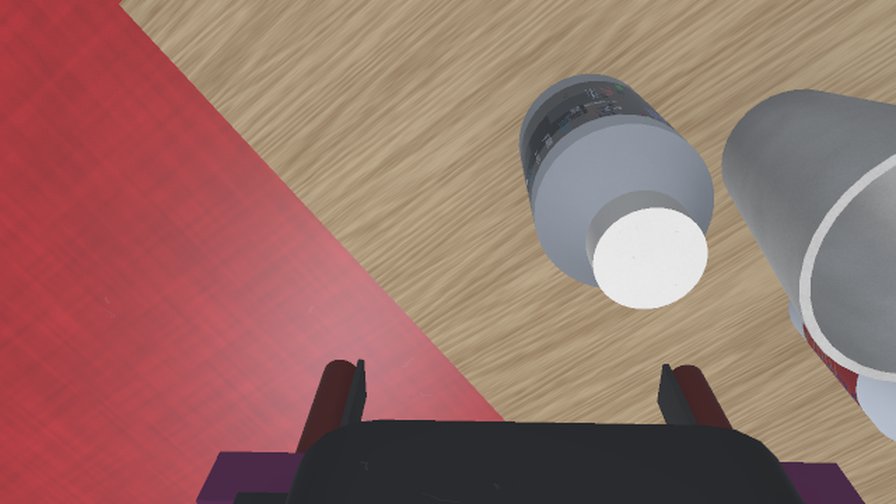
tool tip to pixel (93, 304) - 25.8 cm
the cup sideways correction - 8.9 cm to the right
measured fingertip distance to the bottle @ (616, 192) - 6.8 cm
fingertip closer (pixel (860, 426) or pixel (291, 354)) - pixel (291, 354)
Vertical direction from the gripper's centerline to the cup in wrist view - up
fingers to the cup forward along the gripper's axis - 6.8 cm
